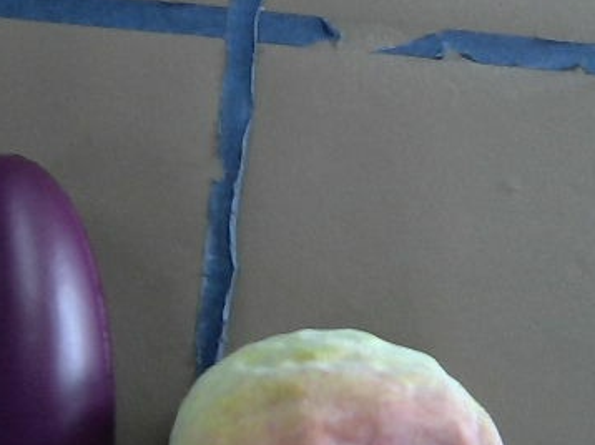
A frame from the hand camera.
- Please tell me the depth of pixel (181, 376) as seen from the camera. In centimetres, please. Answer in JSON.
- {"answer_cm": 20.8}
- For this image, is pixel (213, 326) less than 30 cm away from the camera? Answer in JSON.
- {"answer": true}
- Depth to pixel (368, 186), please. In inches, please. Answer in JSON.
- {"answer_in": 8.7}
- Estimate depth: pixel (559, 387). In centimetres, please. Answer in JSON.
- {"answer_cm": 21.7}
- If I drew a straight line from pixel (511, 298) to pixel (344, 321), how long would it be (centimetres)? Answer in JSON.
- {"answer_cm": 4.8}
